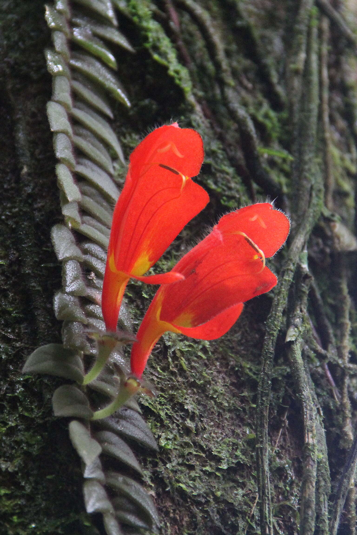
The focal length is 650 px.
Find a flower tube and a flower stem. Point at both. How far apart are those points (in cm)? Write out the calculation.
Flower tube: at (151, 210), depth ≈ 18.9 cm
Flower stem: at (119, 399), depth ≈ 17.9 cm
Gap in the image plane ≈ 5.4 cm
Depth gap = 18.9 − 17.9 = 1.0 cm
Total distance = √(gap in the image plane² + depth gap²) = √(5.4² + 1.0²) = 5.5 cm
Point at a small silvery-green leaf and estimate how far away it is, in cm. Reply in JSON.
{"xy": [127, 431], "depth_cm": 19.2}
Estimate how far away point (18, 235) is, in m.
0.22
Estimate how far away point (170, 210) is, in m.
0.19
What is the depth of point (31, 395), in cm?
19.4
